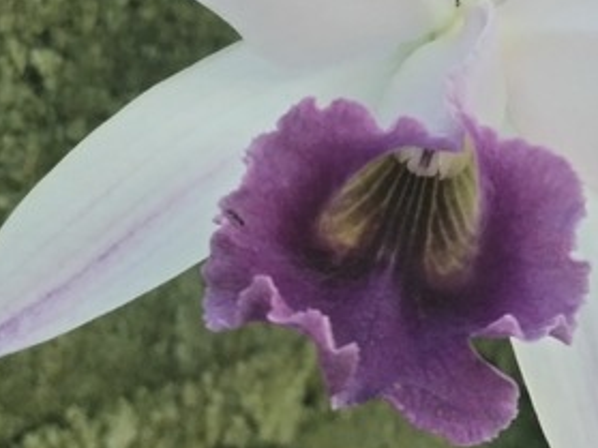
The real width of the ruffled purple lip seen at 401,258 is roughly 0.041 m.
The width across the flower center works out to 0.019 m.
A straight line from the ruffled purple lip seen at 401,258 to the flower center seen at 408,215 would be 0.005 m long.
The range from the camera to the ruffled purple lip seen at 401,258 is 0.230 m.
